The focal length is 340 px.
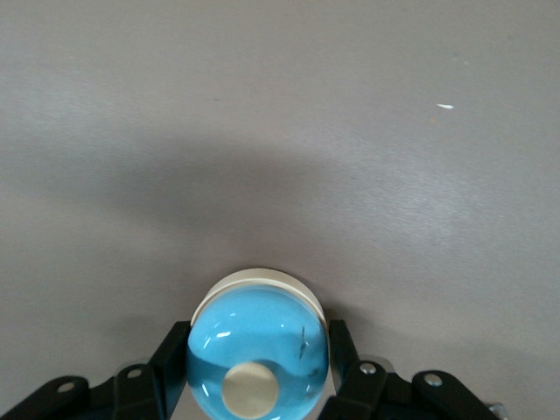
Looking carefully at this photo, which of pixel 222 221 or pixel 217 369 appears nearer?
pixel 217 369

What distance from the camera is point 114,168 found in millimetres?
161

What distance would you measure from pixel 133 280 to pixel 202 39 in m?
0.118

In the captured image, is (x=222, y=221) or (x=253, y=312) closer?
(x=253, y=312)

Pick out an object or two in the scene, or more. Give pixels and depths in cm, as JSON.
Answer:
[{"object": "blue bell", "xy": [258, 350], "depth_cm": 12.4}]

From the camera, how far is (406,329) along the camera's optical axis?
158 millimetres

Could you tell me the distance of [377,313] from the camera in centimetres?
15.8

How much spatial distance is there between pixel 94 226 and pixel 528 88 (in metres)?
0.209

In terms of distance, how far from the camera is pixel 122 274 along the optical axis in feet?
0.538

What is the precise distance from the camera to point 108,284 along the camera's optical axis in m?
0.165

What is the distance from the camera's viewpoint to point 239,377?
0.121 m

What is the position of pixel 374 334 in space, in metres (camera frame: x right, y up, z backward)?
(0.043, -0.058, -0.159)

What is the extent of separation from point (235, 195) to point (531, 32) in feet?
0.487

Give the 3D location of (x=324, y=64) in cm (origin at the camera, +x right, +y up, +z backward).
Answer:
(1.9, 6.6, -15.2)

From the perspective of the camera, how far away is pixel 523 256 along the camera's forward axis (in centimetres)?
15.3

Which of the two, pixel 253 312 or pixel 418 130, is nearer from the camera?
pixel 253 312

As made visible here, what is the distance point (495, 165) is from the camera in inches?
5.94

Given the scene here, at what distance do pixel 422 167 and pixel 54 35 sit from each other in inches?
7.16
